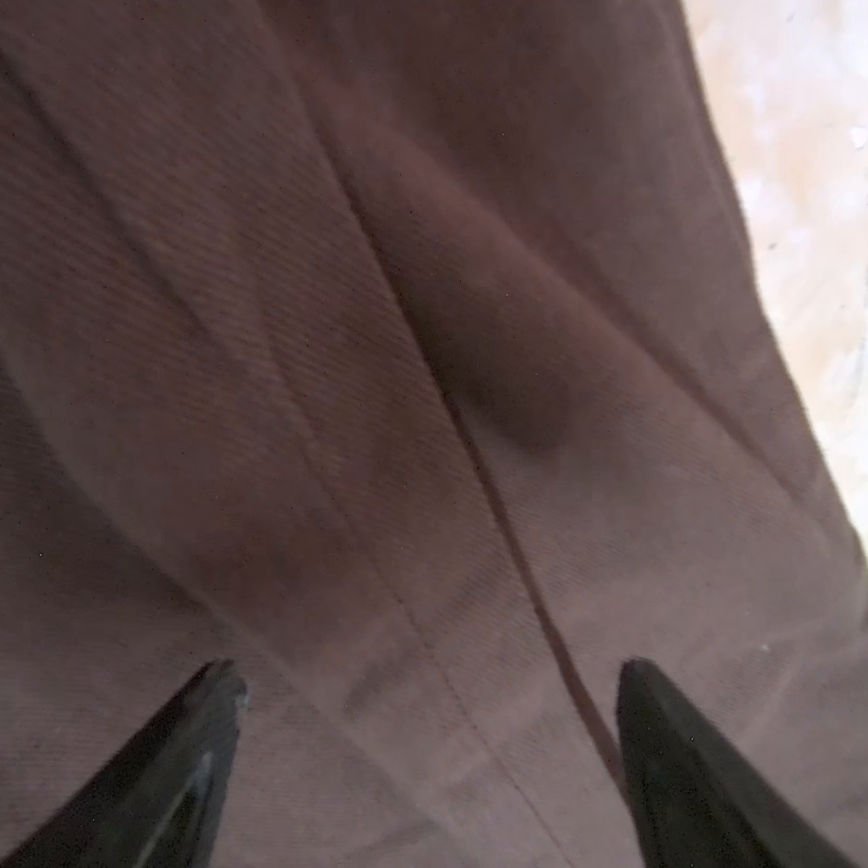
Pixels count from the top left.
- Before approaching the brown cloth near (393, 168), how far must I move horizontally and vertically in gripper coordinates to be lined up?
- Left by 6 mm, then up by 78 mm.
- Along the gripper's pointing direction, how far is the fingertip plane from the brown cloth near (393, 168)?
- Roughly 45 mm.
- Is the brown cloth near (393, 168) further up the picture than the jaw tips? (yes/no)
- Yes.
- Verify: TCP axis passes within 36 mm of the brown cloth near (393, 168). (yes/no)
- No.
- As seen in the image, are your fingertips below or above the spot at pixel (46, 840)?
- Above.
